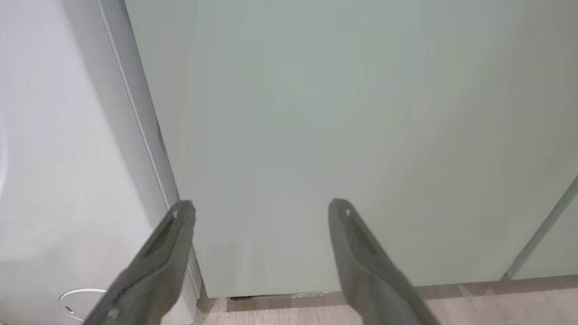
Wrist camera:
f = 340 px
Question: Distance of the spot at pixel (360, 181) from the lens?
Answer: about 354 millimeters

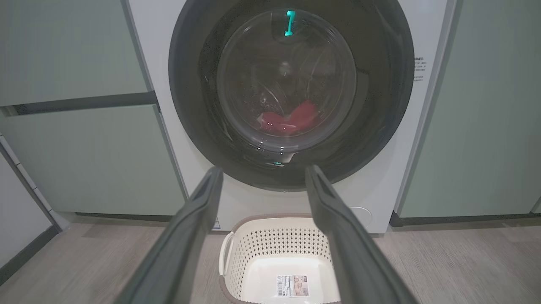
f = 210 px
Question: Distance of the white washing machine at pixel (380, 185) from the lens?
Answer: about 575 millimeters

